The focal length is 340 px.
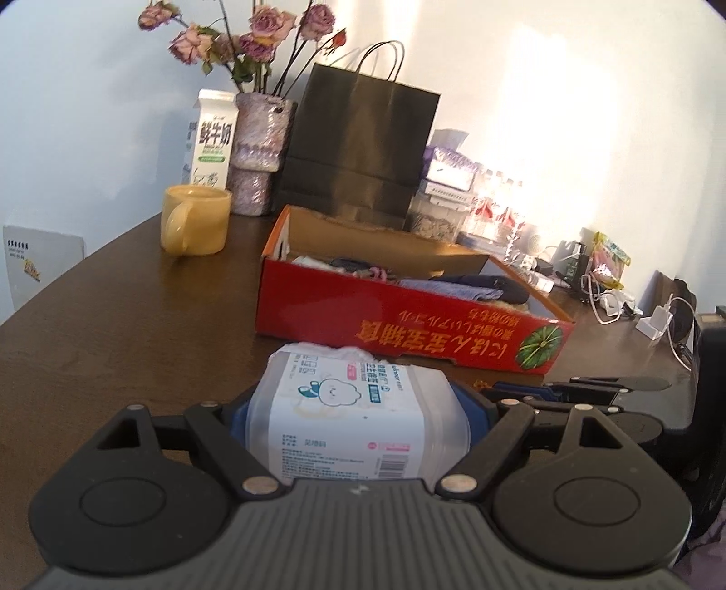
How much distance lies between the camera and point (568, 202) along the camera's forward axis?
79.3cm

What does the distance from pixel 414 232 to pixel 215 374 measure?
533mm

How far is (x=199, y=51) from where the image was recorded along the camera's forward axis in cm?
39.4

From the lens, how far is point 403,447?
101 mm

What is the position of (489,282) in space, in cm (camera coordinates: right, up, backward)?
(14.7, 2.4, -36.8)

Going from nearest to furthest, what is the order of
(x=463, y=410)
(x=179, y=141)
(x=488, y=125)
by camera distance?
(x=463, y=410) → (x=179, y=141) → (x=488, y=125)

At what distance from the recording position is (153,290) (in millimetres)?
305

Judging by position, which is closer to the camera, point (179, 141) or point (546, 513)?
point (546, 513)

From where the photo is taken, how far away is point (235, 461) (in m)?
0.066

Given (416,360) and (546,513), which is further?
(416,360)

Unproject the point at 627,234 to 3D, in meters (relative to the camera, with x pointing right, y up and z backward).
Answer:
(0.890, 0.228, -0.854)

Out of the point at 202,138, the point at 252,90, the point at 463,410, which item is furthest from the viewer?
the point at 252,90

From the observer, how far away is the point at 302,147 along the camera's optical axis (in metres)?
0.586

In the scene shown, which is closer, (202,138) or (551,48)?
(202,138)

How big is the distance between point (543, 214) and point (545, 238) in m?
0.070

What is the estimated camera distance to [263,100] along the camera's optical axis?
0.519 m

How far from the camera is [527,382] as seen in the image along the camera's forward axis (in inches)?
12.94

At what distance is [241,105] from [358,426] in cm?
62.6

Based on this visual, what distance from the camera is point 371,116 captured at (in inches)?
22.69

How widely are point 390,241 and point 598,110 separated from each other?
0.804 meters

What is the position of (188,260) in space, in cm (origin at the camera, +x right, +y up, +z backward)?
(-21.6, 5.3, -38.5)

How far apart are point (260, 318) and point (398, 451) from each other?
0.660 feet

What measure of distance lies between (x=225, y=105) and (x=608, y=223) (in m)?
1.072
